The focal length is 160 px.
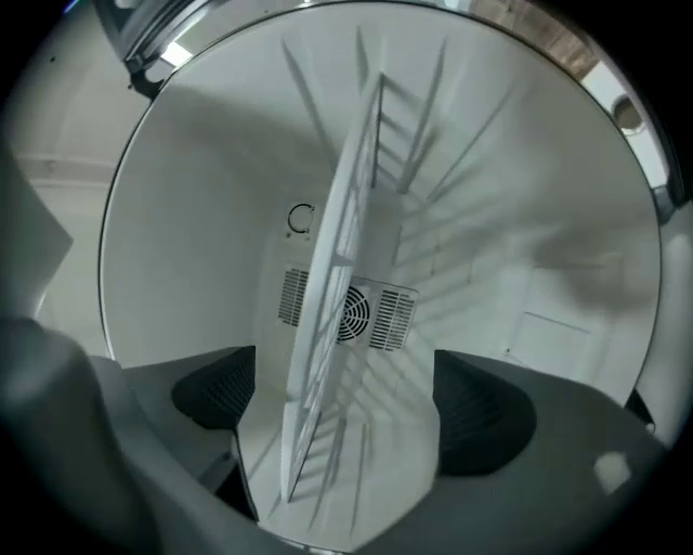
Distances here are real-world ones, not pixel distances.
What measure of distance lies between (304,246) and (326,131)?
15.2cm

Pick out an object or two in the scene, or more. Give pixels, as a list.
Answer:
- shelf [347, 271]

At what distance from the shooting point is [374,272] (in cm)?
22.1

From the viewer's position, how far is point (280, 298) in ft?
0.797

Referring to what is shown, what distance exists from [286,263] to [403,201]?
192 mm

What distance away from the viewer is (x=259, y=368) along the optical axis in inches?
9.76

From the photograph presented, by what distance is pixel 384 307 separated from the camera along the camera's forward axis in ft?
0.726

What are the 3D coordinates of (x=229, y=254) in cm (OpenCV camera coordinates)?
(-14.1, -2.5, 17.3)

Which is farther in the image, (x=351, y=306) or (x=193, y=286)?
(x=351, y=306)

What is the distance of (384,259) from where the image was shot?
8.63 inches

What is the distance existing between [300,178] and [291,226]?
71 mm

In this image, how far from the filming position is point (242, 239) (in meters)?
0.188

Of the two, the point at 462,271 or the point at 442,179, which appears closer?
the point at 442,179

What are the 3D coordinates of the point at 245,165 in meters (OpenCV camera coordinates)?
(-0.114, -0.125, 0.150)

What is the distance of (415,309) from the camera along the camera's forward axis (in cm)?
21.7

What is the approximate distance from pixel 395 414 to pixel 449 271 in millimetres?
249

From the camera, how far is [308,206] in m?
0.233

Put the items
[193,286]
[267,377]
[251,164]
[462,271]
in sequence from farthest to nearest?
1. [267,377]
2. [462,271]
3. [251,164]
4. [193,286]
